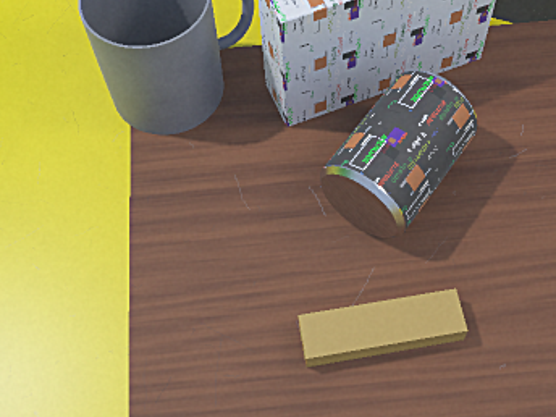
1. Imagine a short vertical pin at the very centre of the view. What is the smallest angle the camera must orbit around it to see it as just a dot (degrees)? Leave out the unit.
28
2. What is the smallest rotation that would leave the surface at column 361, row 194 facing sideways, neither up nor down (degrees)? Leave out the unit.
1
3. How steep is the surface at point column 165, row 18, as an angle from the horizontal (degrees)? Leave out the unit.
89
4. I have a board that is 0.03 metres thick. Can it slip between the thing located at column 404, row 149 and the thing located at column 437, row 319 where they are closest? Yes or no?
Yes.
